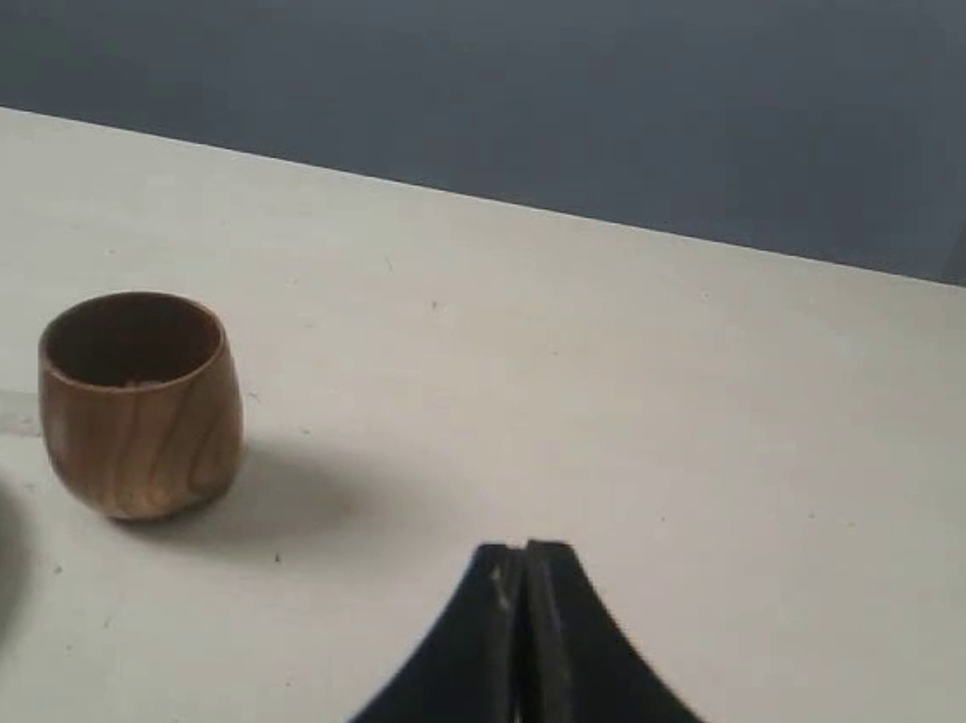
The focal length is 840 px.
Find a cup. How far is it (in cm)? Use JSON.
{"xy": [141, 404], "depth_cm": 31.0}
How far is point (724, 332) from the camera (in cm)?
57.1
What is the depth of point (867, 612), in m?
0.38
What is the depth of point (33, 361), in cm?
43.1
